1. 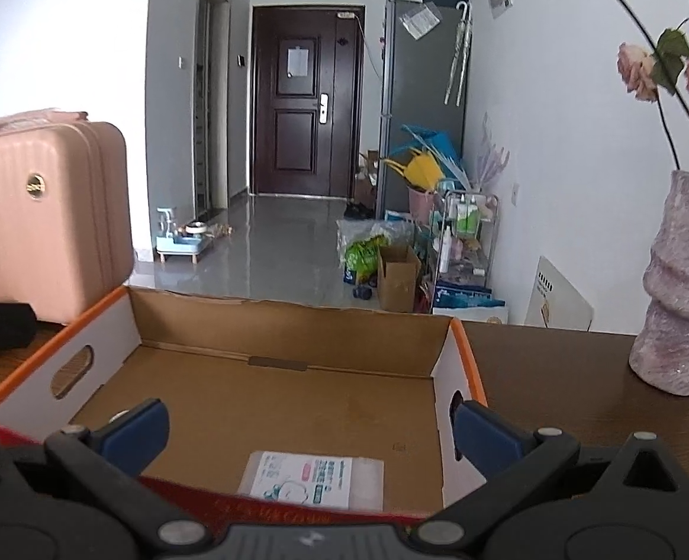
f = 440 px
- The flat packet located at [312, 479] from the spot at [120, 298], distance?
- 0.28 metres
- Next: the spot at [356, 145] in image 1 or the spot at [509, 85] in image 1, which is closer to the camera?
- The spot at [509, 85] in image 1
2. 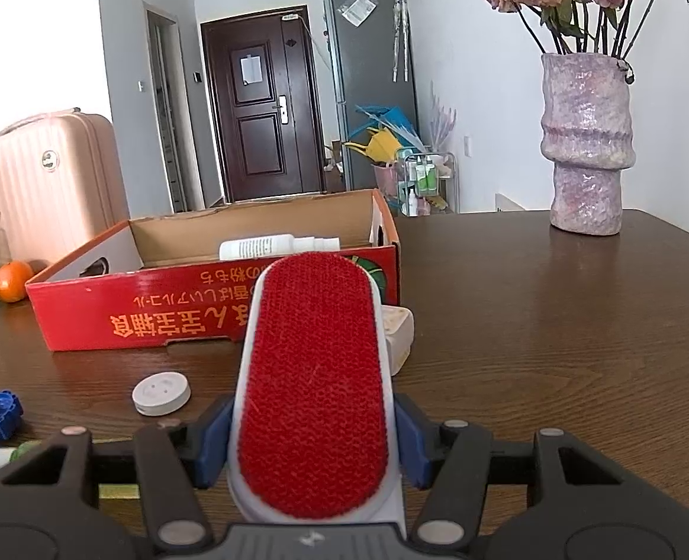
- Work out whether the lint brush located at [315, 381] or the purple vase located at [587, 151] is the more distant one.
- The purple vase
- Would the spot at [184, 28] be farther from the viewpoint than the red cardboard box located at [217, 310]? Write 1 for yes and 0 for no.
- 1
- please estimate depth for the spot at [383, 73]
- 2.84 metres
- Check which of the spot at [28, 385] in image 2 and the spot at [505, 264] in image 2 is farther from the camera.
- The spot at [505, 264] in image 2
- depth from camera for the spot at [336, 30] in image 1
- 4.08 metres
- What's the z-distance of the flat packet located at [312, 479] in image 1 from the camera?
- 0.23 metres
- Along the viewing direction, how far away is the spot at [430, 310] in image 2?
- 0.37 metres
